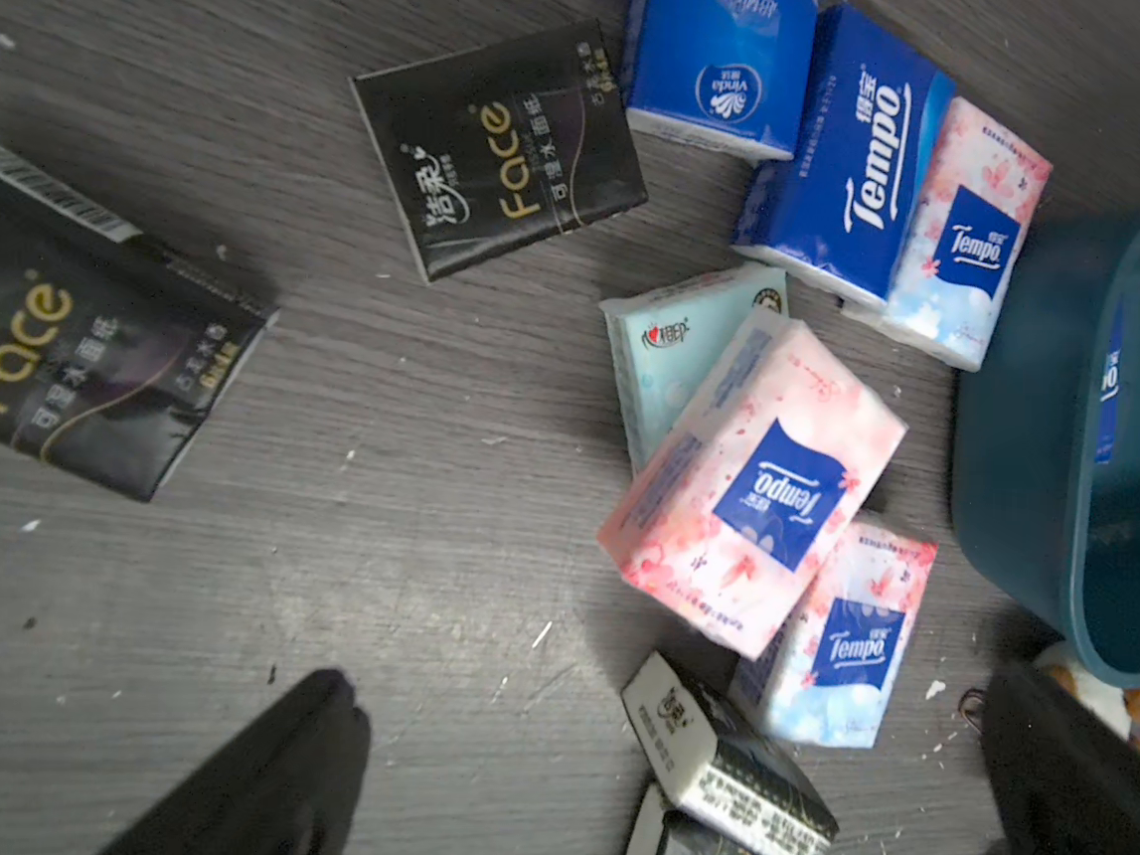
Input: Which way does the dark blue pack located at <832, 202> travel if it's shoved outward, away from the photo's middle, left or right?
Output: Right.
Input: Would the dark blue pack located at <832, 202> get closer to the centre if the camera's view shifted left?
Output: No.
